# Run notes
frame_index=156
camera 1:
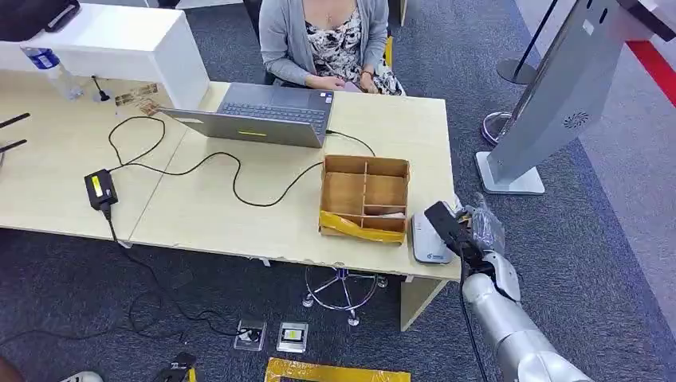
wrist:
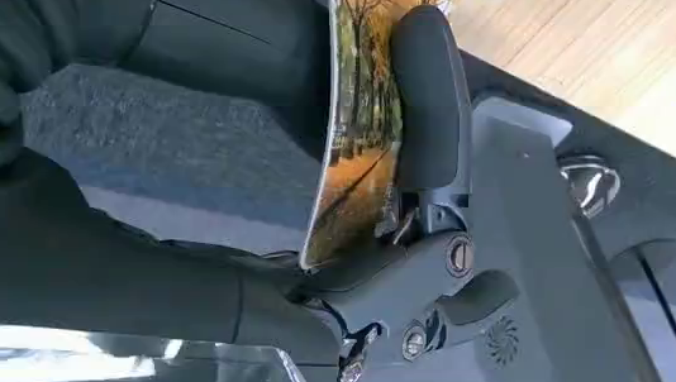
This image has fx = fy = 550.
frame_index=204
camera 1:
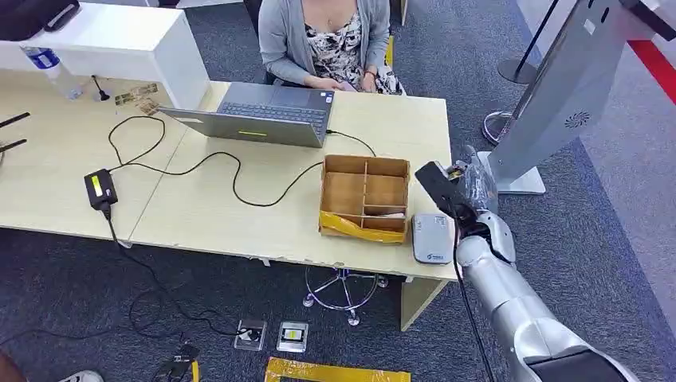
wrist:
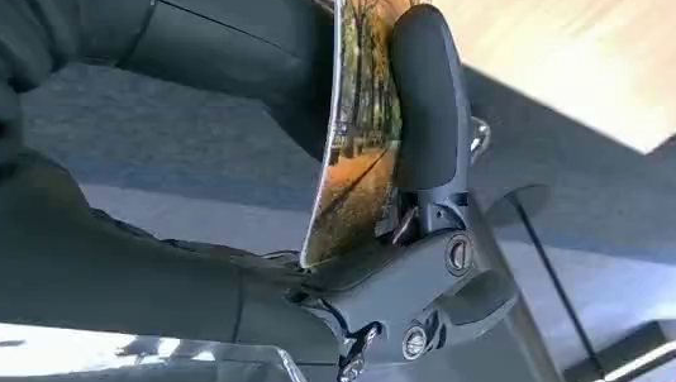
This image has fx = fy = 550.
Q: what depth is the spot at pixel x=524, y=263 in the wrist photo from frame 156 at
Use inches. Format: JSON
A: {"value_in": 41.9}
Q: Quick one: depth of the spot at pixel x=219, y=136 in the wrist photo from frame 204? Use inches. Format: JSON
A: {"value_in": 58.8}
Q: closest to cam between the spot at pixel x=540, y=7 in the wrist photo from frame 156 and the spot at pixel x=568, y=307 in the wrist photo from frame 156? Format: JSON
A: {"value": "spot at pixel x=540, y=7 in the wrist photo from frame 156"}
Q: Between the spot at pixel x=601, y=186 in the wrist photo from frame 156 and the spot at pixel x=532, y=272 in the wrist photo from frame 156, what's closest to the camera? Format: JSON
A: {"value": "spot at pixel x=532, y=272 in the wrist photo from frame 156"}
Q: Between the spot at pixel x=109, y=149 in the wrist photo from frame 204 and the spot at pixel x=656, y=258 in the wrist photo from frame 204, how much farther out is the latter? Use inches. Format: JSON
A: {"value_in": 78.0}
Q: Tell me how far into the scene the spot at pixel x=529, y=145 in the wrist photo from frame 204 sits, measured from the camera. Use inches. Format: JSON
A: {"value_in": 75.8}
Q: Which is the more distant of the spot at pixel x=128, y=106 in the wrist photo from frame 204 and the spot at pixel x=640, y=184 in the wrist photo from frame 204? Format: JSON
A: {"value": "spot at pixel x=640, y=184 in the wrist photo from frame 204"}
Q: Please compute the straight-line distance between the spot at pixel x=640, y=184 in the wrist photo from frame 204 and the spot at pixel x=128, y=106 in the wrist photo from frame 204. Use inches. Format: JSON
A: {"value_in": 87.7}
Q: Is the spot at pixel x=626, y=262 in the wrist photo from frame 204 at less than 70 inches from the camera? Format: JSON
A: {"value": false}
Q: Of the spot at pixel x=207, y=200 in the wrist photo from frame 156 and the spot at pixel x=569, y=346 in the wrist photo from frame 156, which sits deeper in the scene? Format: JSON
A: {"value": "spot at pixel x=207, y=200 in the wrist photo from frame 156"}
